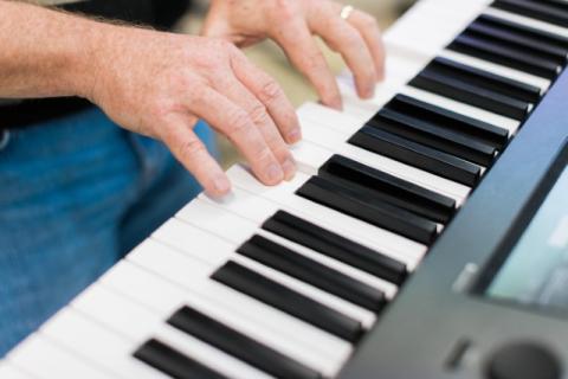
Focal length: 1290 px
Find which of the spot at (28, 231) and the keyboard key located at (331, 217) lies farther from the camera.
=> The spot at (28, 231)
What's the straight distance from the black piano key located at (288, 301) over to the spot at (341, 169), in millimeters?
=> Roughly 120 millimeters
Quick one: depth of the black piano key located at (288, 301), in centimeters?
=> Roughly 66.6 centimeters
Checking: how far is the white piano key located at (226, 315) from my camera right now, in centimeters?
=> Roughly 65.8 centimeters
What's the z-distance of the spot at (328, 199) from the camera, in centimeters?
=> Roughly 73.6 centimeters
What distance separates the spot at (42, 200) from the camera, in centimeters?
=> Roughly 94.2 centimeters
